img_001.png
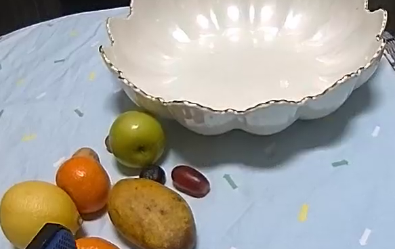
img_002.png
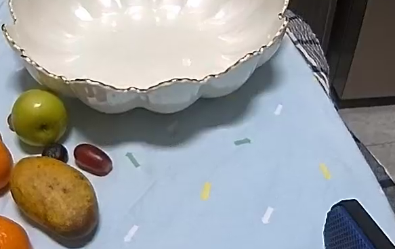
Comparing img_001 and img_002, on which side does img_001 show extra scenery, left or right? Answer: left
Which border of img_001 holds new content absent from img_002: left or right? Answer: left
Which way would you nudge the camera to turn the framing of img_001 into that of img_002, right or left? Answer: right
